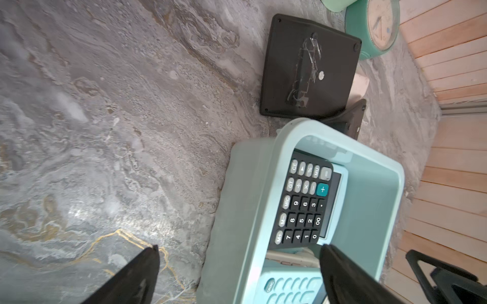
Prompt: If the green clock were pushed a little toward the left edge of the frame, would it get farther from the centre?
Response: No

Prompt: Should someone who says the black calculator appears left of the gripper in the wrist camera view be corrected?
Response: Yes

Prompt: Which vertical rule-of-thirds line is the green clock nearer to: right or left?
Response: Right

